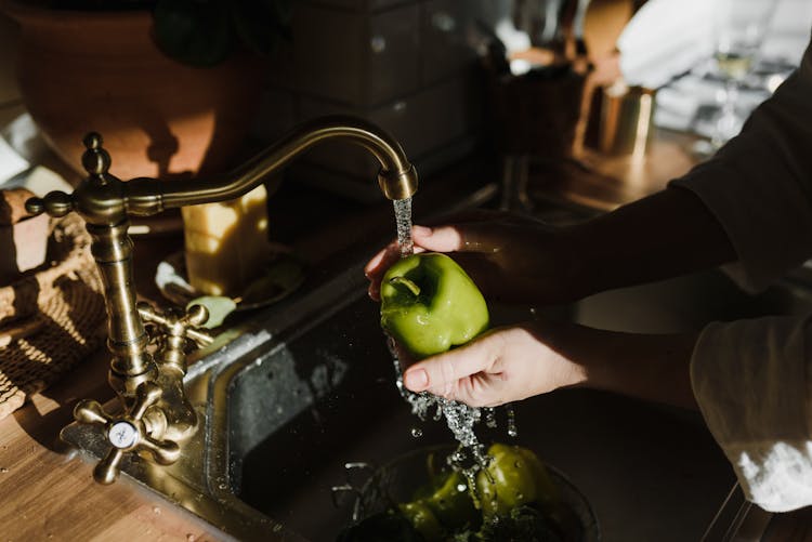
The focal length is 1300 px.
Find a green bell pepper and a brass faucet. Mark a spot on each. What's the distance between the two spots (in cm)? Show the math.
Green bell pepper: pixel (431, 304), depth ≈ 99.8 cm
Brass faucet: pixel (127, 318), depth ≈ 96.1 cm
Gap in the image plane ≈ 22.6 cm
Depth gap = 99.8 − 96.1 = 3.7 cm
Distance = √(gap in the image plane² + depth gap²) = √(22.6² + 3.7²) = 22.9 cm
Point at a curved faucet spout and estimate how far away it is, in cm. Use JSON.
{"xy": [277, 159], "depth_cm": 91.7}
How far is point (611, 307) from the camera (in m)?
1.336
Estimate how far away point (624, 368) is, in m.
0.982
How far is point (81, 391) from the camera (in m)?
1.059
